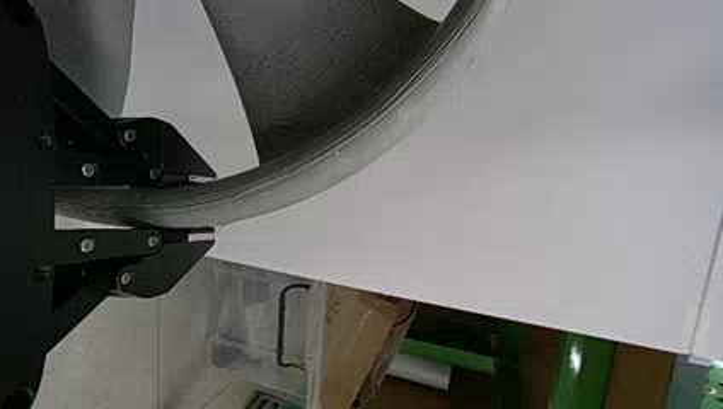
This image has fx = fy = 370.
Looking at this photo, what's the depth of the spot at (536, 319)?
Looks like 39.0 centimeters.
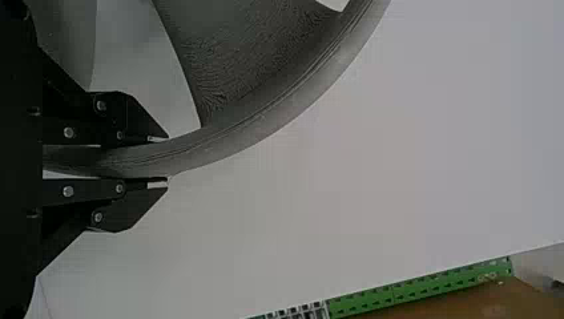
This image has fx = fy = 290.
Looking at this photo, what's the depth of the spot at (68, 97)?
Looks like 10.9 centimeters.
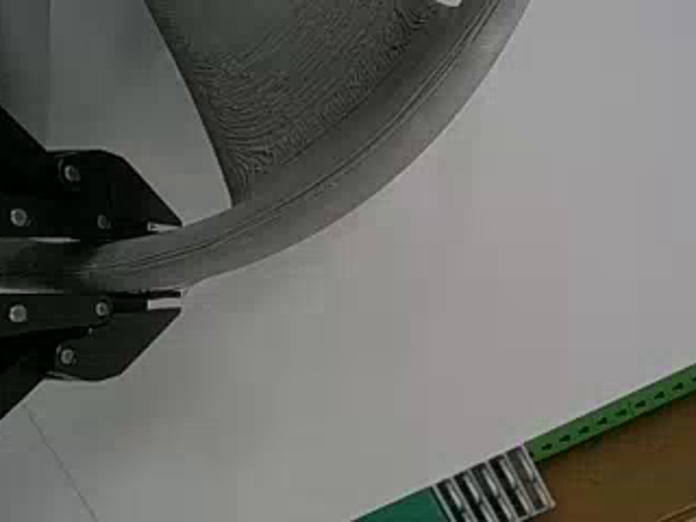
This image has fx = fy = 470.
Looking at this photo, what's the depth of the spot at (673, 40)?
Looks like 20.6 centimeters.
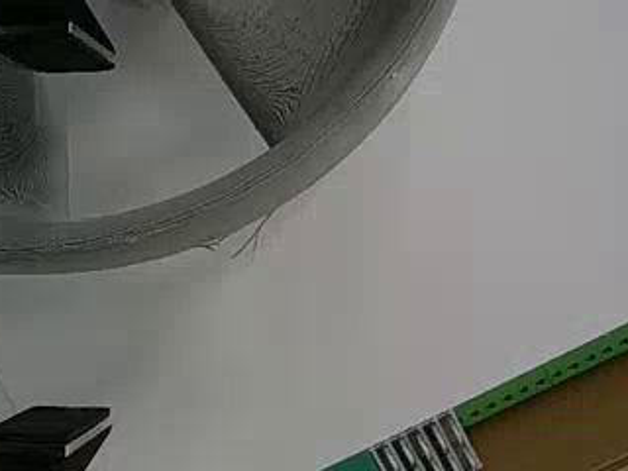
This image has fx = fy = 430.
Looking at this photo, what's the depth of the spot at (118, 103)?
Looks like 23.1 centimeters.
